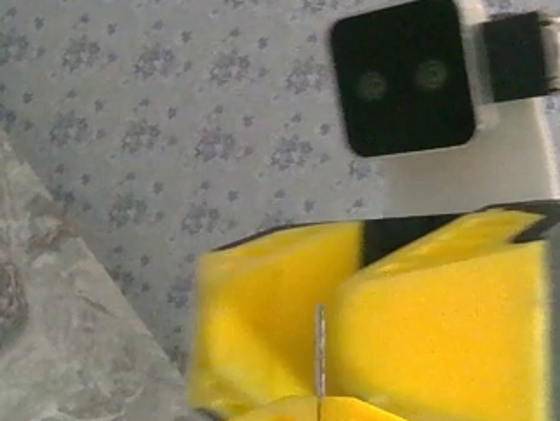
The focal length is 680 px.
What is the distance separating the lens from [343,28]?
0.19m

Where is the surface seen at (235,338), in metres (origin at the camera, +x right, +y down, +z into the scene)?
(-0.008, 0.023, 0.126)

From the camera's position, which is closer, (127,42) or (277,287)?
(277,287)

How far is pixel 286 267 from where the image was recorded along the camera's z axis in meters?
0.14

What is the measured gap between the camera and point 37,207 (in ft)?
2.30

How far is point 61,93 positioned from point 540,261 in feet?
2.47

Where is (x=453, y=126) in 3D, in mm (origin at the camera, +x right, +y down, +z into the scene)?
(48, -23, 185)

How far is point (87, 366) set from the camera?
61.6cm

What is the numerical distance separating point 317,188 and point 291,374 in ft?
2.04

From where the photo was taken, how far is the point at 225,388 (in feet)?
0.41

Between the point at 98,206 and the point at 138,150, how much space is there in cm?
8.2

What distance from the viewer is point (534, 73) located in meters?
0.18

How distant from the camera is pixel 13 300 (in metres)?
0.58

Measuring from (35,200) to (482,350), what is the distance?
2.170 ft

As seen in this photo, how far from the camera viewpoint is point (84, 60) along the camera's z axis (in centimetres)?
77.9

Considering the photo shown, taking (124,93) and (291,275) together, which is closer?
(291,275)

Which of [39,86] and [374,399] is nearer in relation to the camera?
[374,399]

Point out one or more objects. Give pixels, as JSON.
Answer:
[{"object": "key", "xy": [317, 357]}]
